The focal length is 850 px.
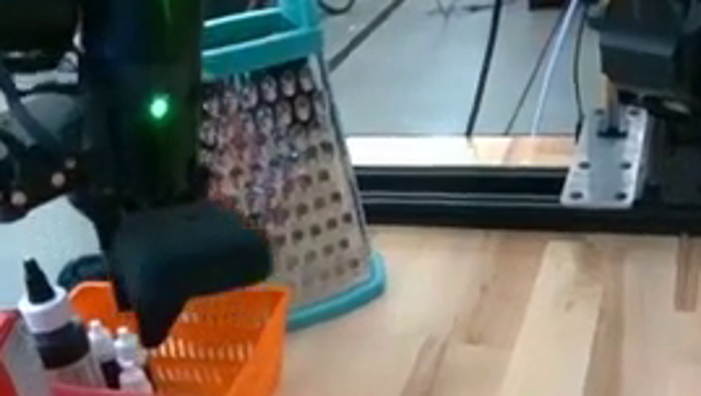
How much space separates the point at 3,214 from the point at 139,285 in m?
0.072

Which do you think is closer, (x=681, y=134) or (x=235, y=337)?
(x=235, y=337)

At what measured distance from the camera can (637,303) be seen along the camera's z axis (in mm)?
552

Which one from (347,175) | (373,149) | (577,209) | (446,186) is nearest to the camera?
(347,175)

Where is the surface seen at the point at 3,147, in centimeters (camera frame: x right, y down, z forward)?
(-14.9, -2.2, 35.5)

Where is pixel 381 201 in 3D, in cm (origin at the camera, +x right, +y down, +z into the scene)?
(2.3, 0.5, 69.2)

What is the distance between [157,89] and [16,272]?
2.375 meters

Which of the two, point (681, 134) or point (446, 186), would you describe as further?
point (446, 186)

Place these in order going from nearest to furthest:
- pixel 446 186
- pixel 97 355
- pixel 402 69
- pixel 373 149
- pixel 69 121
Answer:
pixel 69 121 → pixel 97 355 → pixel 446 186 → pixel 373 149 → pixel 402 69

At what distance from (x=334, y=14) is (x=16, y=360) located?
13.575 ft

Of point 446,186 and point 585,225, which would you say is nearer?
point 585,225

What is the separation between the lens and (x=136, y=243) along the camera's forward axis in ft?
1.153

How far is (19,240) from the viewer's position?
106.92 inches

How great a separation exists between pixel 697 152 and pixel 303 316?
293 millimetres

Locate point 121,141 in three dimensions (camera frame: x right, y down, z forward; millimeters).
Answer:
(-102, -25, 372)

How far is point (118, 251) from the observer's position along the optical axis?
0.363 m

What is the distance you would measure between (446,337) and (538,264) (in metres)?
0.105

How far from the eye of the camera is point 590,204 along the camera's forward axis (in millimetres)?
634

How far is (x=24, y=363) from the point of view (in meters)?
0.390

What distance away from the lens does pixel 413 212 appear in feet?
2.239

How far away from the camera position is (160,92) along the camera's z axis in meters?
0.369

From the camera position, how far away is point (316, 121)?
1.798 feet

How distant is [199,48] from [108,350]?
0.222 m
